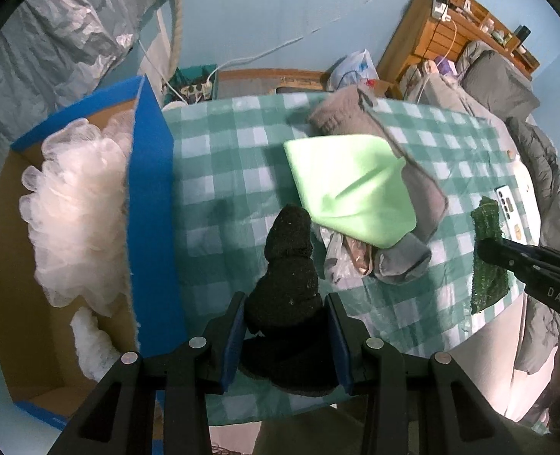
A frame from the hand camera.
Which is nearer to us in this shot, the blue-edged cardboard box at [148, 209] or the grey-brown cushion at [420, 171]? The blue-edged cardboard box
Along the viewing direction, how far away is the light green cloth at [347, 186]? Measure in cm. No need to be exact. 21 cm
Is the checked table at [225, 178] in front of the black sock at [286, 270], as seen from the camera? No
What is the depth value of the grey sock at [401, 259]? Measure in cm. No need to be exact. 20 cm
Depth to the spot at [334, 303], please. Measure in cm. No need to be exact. 10 cm
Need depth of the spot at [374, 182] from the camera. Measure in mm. 209 mm
